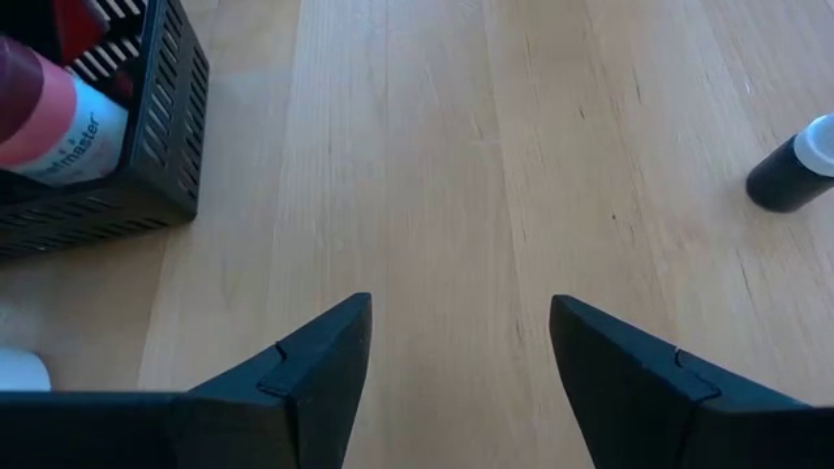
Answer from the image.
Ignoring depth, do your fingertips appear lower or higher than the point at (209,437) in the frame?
Higher.
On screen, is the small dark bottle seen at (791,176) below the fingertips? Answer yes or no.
No.
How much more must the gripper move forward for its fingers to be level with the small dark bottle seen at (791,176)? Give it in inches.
Approx. 1.4in.
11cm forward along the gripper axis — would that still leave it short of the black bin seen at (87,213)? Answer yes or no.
No.
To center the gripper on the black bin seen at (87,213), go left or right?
Left.
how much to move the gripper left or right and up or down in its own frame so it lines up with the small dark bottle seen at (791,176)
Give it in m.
Right: 0.107m, up: 0.029m.
